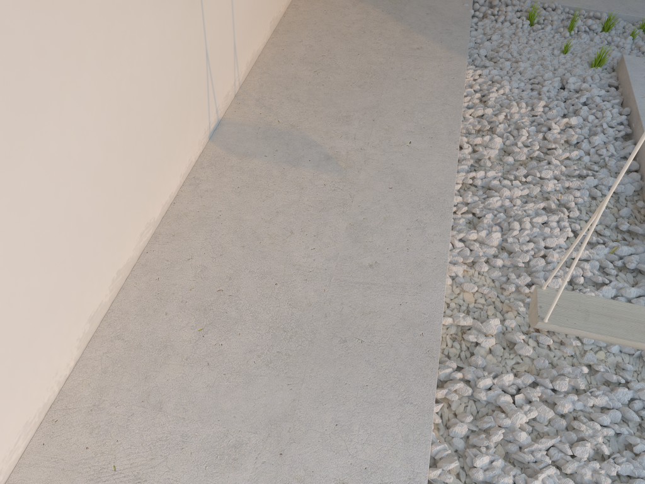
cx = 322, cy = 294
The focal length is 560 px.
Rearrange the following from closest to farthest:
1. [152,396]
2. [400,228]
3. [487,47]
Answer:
[152,396] → [400,228] → [487,47]

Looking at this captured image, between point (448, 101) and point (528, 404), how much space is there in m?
1.65

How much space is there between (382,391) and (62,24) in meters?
1.27

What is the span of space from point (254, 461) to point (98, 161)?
945 millimetres

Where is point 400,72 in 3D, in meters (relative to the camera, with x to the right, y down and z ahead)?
(0.41, -1.16, 2.90)

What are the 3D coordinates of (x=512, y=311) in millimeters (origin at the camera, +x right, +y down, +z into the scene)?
(678, 59, 1987)

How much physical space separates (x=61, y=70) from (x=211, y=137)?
113cm

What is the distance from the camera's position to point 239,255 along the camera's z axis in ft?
6.57

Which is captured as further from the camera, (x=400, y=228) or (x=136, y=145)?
(x=400, y=228)

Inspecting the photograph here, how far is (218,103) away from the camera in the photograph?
2448 millimetres

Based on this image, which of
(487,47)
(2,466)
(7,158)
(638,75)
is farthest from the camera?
(487,47)

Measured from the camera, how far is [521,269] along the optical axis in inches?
83.5

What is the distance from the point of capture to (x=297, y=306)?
1.87 meters

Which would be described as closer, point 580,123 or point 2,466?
point 2,466

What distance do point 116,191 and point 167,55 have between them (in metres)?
0.52

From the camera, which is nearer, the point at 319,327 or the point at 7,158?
the point at 7,158

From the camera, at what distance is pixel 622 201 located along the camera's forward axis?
2417mm

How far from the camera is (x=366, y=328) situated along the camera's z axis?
1.83 metres

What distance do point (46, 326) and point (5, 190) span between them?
16.3 inches

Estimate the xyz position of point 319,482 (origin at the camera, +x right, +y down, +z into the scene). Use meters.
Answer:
(-0.01, 0.50, 1.49)

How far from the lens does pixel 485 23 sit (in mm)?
3385

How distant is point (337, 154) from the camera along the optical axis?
242 cm

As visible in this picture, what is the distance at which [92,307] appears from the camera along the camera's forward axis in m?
1.71
